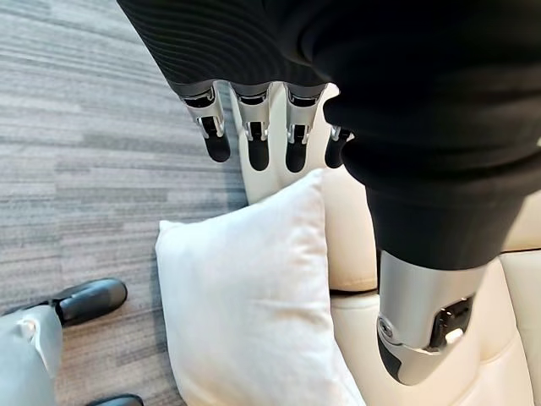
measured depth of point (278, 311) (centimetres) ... 37.0
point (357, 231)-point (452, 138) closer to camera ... point (452, 138)
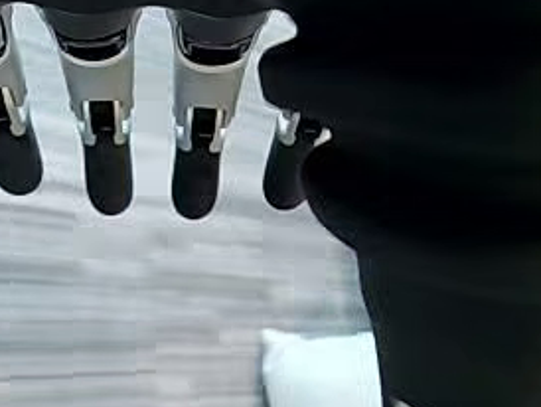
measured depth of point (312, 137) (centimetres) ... 15.4
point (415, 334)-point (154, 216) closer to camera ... point (415, 334)
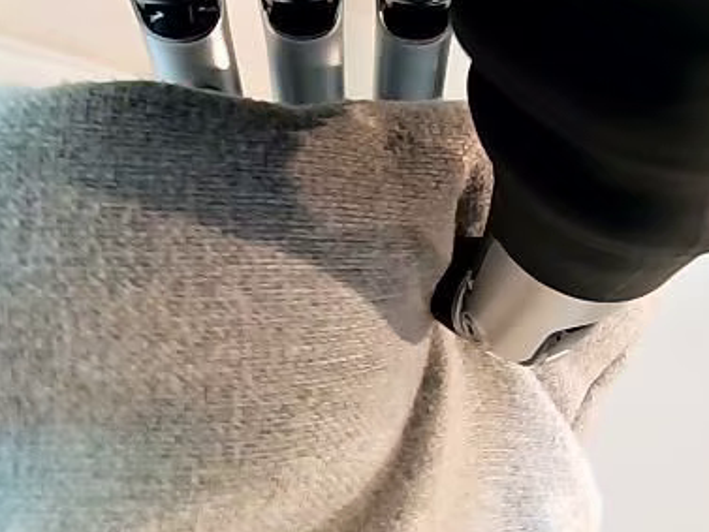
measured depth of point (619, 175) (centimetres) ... 6.0
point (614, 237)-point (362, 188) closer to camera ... point (614, 237)
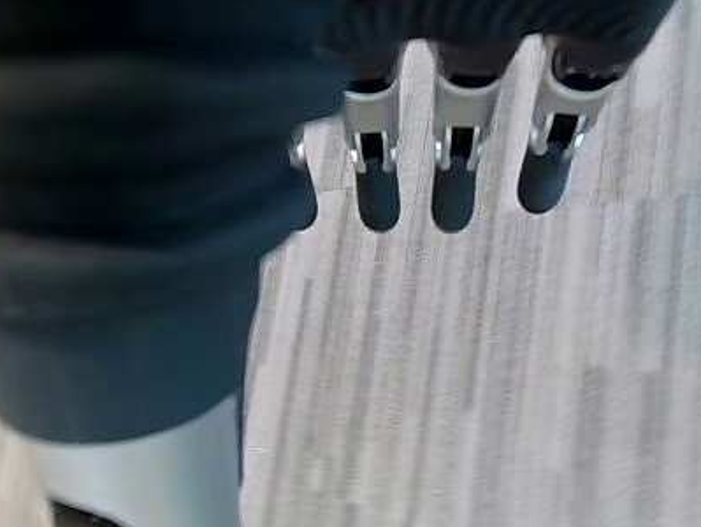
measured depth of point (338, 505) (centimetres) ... 82.9
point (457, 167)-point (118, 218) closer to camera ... point (118, 218)
